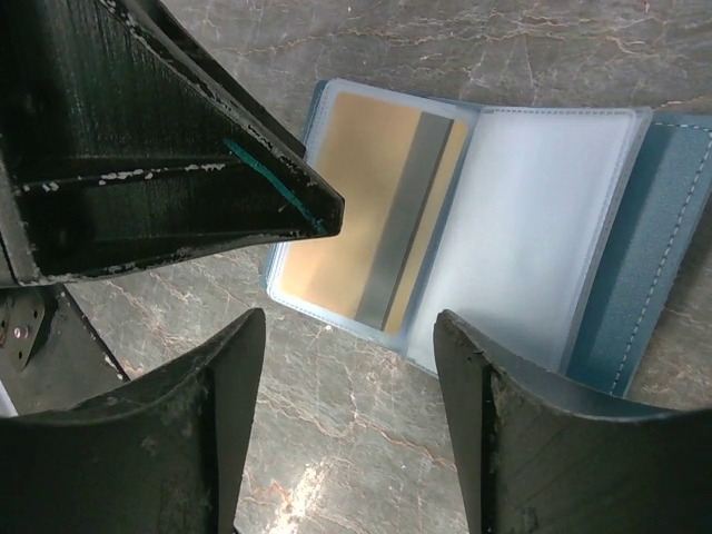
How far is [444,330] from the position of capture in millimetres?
132

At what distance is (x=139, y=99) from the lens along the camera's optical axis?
0.099 metres

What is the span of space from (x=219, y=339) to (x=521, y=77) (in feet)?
0.464

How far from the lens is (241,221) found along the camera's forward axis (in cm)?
12.3

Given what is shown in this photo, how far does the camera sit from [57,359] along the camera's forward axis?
1.072ft

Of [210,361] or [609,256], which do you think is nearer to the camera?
[210,361]

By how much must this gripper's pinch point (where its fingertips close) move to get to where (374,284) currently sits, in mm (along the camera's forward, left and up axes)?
(24, -10, 11)

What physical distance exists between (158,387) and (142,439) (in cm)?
2.3

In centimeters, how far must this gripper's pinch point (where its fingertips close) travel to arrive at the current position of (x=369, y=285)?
2.8

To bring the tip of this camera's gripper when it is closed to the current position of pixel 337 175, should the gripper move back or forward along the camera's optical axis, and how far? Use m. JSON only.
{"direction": "forward", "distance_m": 0.030}

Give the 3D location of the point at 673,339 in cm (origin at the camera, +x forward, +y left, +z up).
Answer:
(13.5, -10.0, -2.2)

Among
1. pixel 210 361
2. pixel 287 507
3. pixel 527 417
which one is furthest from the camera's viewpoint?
pixel 287 507

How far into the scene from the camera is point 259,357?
139 mm

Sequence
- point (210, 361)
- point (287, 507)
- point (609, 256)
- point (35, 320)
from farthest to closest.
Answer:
1. point (35, 320)
2. point (287, 507)
3. point (609, 256)
4. point (210, 361)

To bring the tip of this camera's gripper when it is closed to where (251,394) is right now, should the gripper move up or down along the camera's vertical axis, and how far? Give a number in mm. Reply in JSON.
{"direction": "down", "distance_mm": 19}

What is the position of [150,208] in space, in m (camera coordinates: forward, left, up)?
(0.112, 0.052, 0.015)

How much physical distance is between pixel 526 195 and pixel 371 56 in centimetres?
10.4

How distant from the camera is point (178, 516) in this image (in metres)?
0.077

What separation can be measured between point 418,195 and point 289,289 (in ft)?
0.216

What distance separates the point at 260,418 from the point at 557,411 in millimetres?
184

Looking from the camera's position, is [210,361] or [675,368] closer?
[210,361]

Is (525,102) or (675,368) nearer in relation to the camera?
(675,368)

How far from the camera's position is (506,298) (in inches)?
5.53

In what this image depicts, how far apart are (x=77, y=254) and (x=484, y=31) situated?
0.162 m

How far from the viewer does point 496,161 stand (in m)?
0.148

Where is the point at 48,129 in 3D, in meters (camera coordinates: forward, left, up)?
(0.096, 0.068, 0.031)

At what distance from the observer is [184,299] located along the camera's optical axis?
10.12 inches
